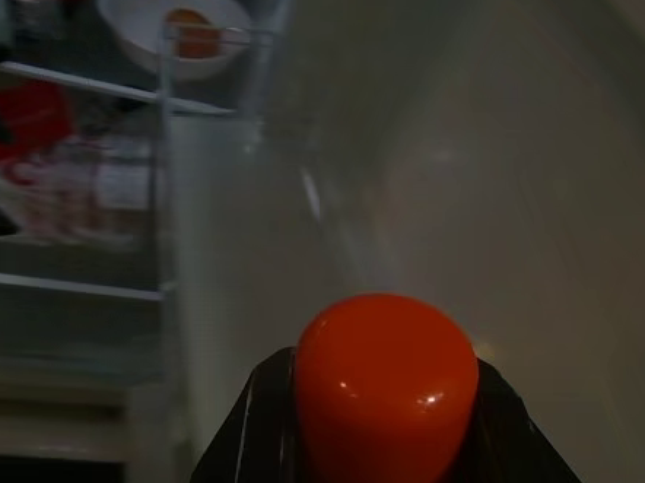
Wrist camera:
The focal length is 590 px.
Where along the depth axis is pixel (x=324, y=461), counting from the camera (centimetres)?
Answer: 7.7 centimetres
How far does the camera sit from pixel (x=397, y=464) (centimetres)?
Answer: 7.5 centimetres
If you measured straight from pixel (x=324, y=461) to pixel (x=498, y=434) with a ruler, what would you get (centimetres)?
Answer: 2.3 centimetres
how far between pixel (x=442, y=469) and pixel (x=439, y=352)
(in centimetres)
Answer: 1.5 centimetres
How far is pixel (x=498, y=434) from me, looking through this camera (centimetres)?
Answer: 7.7 centimetres
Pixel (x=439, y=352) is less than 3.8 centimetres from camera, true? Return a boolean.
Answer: false
